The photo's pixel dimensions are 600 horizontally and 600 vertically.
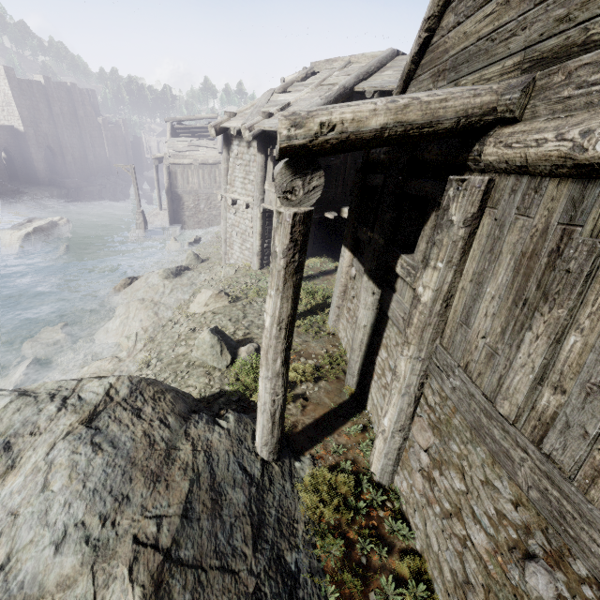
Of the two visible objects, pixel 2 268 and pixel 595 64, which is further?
pixel 2 268

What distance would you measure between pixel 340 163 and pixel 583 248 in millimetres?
11202

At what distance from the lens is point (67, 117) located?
42.7 meters

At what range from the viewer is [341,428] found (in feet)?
19.6

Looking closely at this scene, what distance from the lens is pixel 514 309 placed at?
276cm

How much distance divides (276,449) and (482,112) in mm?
5096

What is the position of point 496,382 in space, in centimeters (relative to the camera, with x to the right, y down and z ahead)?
(190, 80, 290)

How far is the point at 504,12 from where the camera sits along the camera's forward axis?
307cm

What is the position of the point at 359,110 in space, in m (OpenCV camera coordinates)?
(0.58, -1.85, 2.92)

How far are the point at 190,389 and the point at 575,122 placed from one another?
7.24 metres

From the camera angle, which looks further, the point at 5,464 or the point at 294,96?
the point at 294,96

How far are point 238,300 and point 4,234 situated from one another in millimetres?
20969

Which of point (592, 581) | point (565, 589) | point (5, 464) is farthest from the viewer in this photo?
point (5, 464)

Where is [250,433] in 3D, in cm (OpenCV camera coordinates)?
(-84, 227, 510)

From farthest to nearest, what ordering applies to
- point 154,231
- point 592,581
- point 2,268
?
point 154,231 > point 2,268 > point 592,581

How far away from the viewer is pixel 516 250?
9.16 ft

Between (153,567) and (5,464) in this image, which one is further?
(5,464)

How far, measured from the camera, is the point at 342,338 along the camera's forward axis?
8688mm

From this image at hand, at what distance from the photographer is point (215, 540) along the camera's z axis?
3.49m

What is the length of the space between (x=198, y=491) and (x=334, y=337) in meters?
5.89

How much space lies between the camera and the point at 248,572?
3.41 metres

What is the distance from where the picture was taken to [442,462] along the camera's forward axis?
3.68m

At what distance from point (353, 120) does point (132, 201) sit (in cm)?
4829
